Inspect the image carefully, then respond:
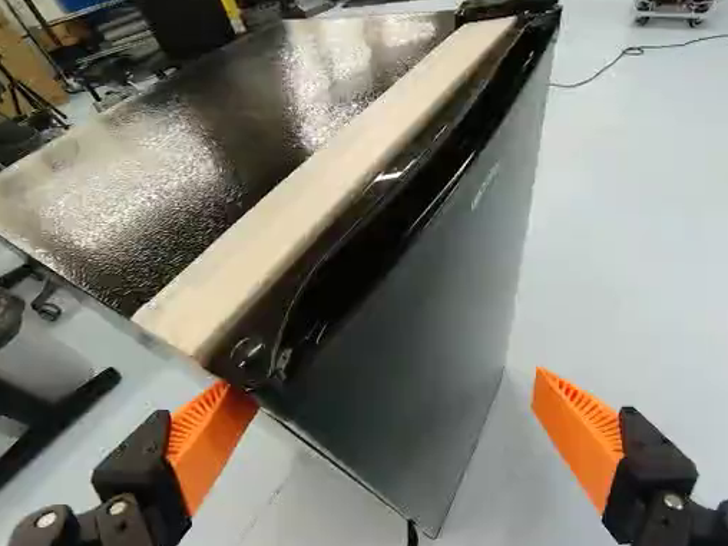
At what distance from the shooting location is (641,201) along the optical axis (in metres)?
1.240

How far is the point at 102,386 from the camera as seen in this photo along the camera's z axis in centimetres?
114.1

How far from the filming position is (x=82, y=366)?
118.0 centimetres

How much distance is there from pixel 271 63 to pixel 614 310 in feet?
3.485

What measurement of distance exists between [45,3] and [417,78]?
4726 mm

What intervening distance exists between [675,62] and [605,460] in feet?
9.543

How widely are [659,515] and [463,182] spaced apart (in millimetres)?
205

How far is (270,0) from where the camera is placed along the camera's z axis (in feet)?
13.194

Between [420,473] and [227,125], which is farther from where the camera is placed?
[420,473]

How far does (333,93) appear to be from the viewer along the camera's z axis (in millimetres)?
315

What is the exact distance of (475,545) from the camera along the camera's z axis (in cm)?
63.2

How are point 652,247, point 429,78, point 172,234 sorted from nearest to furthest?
point 172,234 < point 429,78 < point 652,247

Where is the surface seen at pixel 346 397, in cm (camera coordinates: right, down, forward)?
(-1.0, 6.9, 18.7)

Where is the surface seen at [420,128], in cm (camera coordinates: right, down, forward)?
(3.9, -9.7, 23.8)

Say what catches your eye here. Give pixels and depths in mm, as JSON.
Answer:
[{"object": "door", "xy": [409, 323], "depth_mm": 230}]

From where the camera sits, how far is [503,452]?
742 millimetres

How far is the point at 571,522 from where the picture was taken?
616 millimetres

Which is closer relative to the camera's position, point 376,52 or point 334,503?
point 376,52
